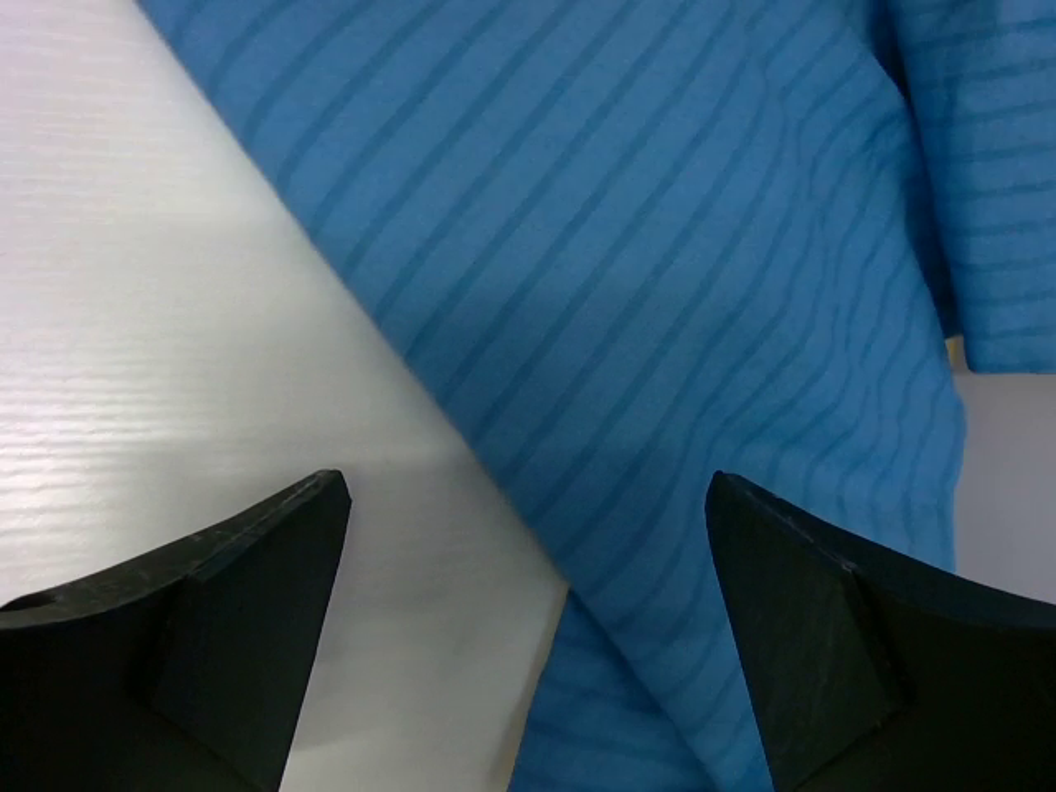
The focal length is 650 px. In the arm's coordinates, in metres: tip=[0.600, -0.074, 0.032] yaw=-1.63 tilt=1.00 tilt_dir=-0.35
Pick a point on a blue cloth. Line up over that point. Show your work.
Blue cloth: pixel (669, 240)
Spot straight below the gripper: (503, 482)
Offset right in the picture ≈ 0.042 m
Offset up in the picture ≈ 0.062 m
Picture right, in the arm's axes = (cos(yaw), sin(yaw)) = (cos(-1.63), sin(-1.63)) = (-0.059, -0.998)
Picture up, in the arm's axes = (-sin(yaw), cos(yaw)) = (0.998, -0.059)
Move = offset right × picture right + offset up × picture up = 0.042 × (-0.059, -0.998) + 0.062 × (0.998, -0.059) = (0.059, -0.046) m
New position = tip + move = (0.600, -0.074) + (0.059, -0.046) = (0.659, -0.120) m
Distance to move = √(0.059² + (-0.046)²) = 0.075 m
Lined up before moving (within 0.02 m)? 0.075 ≥ 0.02, so no
